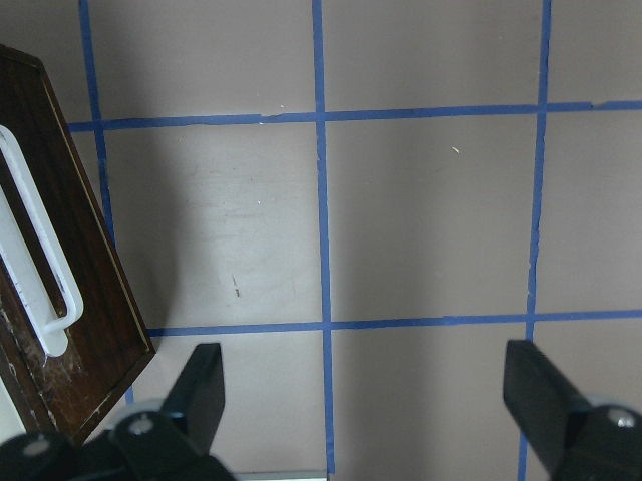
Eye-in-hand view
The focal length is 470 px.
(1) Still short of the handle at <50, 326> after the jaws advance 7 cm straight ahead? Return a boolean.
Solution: true
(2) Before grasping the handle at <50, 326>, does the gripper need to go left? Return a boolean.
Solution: true
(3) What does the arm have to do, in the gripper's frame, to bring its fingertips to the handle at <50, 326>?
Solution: 22.8 cm to the left, 6.8 cm down, 18.2 cm forward
